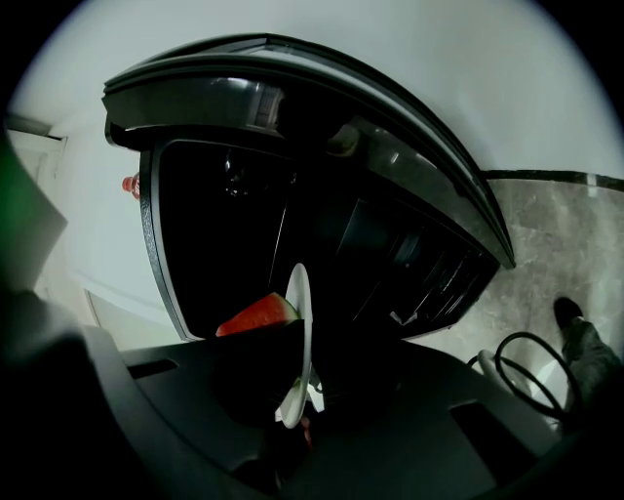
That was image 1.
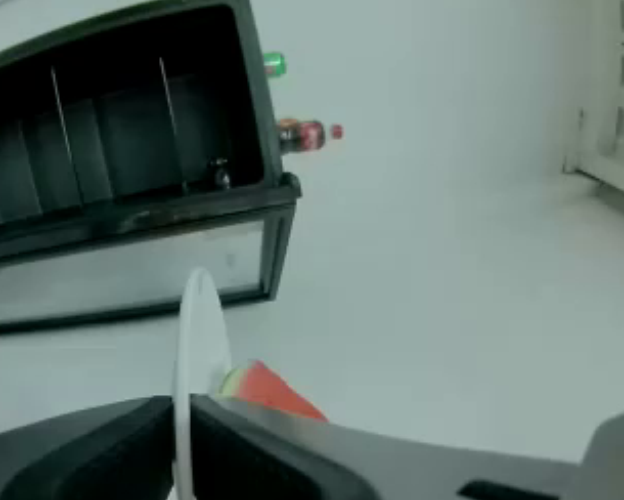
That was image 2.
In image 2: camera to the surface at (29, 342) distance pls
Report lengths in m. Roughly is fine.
0.69
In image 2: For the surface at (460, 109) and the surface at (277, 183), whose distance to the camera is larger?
surface at (460, 109)
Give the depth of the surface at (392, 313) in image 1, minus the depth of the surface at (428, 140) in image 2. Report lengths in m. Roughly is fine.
-0.68
